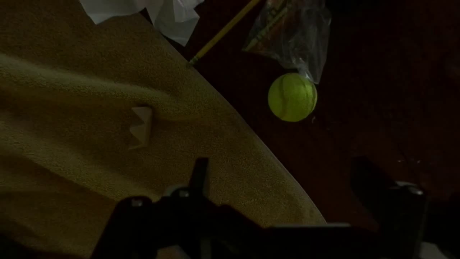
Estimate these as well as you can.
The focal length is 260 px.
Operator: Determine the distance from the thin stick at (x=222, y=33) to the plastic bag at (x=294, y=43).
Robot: The segment joining the thin stick at (x=222, y=33) and the plastic bag at (x=294, y=43) has a length of 91 millimetres.
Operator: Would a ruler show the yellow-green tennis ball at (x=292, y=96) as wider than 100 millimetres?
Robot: nope
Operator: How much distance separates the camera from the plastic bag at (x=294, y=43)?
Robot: In camera coordinates, the plastic bag at (x=294, y=43) has a depth of 302 millimetres.
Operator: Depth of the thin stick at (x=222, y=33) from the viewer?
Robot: The z-distance from the camera to the thin stick at (x=222, y=33) is 331 millimetres.
